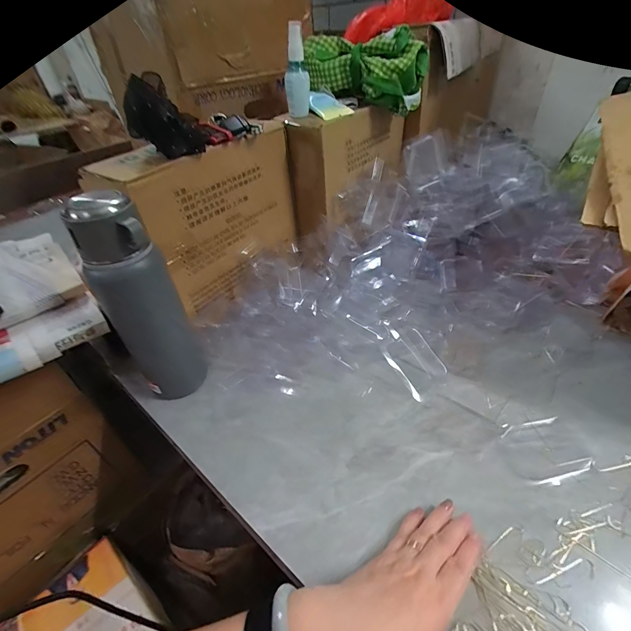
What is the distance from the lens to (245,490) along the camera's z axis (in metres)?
0.388

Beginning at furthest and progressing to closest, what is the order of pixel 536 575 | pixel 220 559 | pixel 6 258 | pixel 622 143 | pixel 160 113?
1. pixel 220 559
2. pixel 6 258
3. pixel 622 143
4. pixel 160 113
5. pixel 536 575

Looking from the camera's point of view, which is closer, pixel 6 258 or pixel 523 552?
pixel 523 552

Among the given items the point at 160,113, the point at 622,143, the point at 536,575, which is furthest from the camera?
the point at 622,143

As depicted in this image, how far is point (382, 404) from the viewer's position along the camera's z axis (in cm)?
45.6

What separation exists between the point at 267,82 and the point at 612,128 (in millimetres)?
610

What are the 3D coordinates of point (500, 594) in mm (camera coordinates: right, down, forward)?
(163, 246, 303)

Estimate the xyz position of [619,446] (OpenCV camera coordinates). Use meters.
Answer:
(0.353, 0.152, 0.397)

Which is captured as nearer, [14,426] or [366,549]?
[366,549]

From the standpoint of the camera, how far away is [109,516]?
26.51 inches

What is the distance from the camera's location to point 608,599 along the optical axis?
297 mm

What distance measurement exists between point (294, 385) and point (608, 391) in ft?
1.379

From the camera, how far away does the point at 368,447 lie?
0.413 m

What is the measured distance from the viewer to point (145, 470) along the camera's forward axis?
2.265ft

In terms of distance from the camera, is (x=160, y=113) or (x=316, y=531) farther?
(x=160, y=113)

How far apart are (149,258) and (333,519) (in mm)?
340

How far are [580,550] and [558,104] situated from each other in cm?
94.8

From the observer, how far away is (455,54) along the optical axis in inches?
25.27

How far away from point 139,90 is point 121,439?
1.840ft

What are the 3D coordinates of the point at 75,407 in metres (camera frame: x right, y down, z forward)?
(-0.368, 0.141, 0.526)

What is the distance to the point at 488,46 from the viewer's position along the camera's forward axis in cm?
72.3

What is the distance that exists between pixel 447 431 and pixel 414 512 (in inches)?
4.41

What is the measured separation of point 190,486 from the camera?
71.6 centimetres
